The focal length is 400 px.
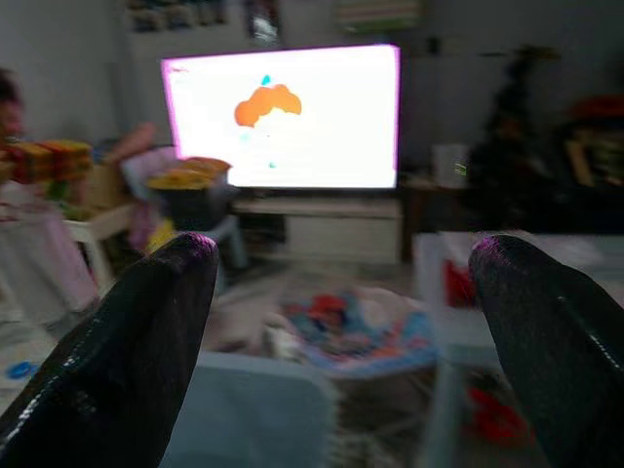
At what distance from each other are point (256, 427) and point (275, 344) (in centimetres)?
54.2

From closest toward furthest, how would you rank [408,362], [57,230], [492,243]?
[492,243]
[408,362]
[57,230]

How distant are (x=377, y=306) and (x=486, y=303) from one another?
118.4 centimetres

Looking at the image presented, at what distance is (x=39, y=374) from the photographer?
5.9 centimetres

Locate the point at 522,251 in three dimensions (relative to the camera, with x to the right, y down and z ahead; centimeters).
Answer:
(4.6, 0.6, 8.8)

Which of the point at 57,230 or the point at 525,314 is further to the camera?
the point at 57,230

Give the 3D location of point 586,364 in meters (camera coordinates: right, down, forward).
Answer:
(0.043, 0.022, 0.062)

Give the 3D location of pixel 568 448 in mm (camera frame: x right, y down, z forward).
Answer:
(44, 39, 69)

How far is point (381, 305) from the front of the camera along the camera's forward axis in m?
1.234

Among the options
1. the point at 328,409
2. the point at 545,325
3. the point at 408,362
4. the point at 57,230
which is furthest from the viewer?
the point at 57,230

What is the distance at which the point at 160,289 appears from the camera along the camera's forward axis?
71mm

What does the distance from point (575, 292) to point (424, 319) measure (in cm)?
99.6

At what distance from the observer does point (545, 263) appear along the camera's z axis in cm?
8.0

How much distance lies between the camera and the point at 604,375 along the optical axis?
0.062 m

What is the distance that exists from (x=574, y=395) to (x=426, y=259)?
3.255 ft

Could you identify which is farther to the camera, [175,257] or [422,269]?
[422,269]

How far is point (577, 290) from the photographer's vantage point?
7.0 cm

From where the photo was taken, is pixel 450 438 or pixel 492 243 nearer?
pixel 492 243

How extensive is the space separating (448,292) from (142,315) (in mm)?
861

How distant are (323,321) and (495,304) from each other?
48.64 inches

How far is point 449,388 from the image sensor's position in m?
0.824

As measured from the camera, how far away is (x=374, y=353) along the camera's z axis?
1068 millimetres

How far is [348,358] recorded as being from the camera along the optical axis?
1.122 meters
